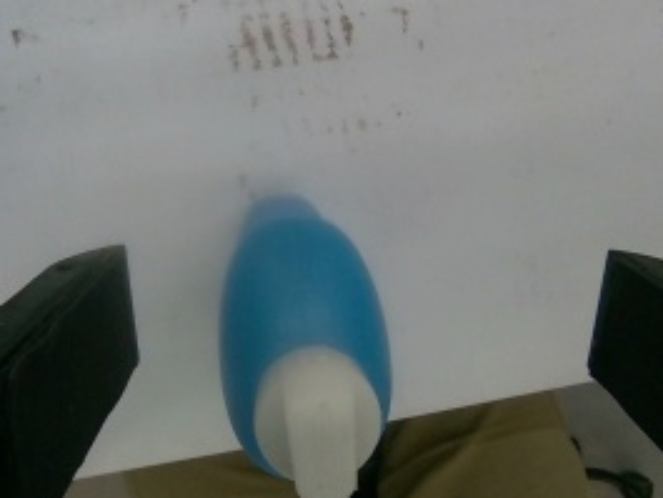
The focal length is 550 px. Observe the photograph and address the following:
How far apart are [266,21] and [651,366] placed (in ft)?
0.897

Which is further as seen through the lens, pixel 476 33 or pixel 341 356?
pixel 476 33

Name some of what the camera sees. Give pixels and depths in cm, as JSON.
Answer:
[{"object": "white sheet", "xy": [529, 123], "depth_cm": 33.1}, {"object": "blue bottle", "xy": [306, 311], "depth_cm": 15.9}]

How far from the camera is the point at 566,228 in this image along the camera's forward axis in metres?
0.345

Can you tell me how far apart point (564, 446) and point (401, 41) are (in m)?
0.364

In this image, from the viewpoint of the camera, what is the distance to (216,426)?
0.333 m

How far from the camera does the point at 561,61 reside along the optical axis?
0.328 meters

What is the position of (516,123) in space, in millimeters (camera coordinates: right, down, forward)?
(111, -75, 330)

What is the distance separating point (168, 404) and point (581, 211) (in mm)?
281

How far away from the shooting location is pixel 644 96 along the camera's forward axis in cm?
33.9

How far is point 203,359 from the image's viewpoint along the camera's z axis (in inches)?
12.81

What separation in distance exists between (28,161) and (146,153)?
6.5cm

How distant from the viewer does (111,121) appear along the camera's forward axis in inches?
11.69

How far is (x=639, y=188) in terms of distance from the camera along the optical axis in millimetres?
348

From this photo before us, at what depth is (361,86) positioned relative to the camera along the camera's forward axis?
0.313m

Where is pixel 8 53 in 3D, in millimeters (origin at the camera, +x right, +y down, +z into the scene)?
(-176, -106, 284)

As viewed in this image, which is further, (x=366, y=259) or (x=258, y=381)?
(x=366, y=259)
